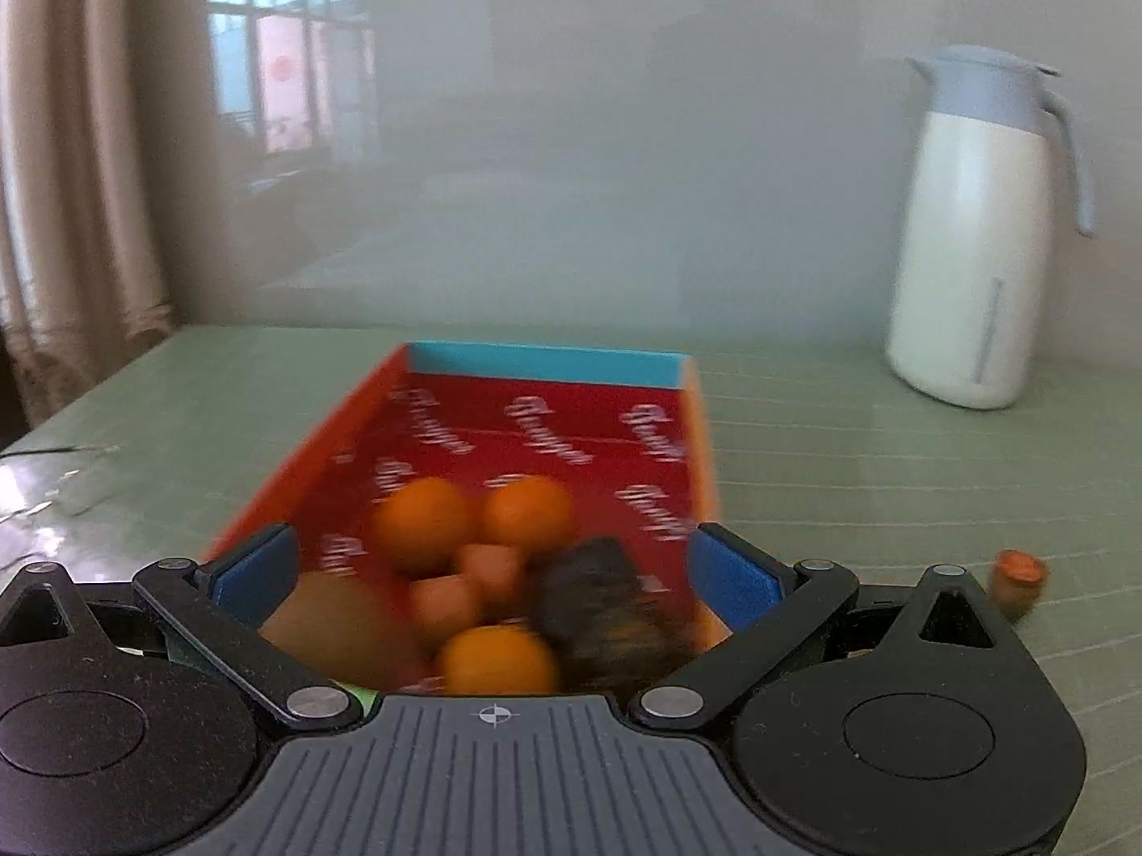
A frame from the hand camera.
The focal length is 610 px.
[request] Is the small orange-topped fruit at (529, 515) too wide for a 2.1cm grip? Reply YES or NO.
[reply] YES
[request] Which vertical direction in the image is the small orange-topped fruit at (529, 515) from the orange fruit at (484, 660)? Answer up or down.
[reply] up
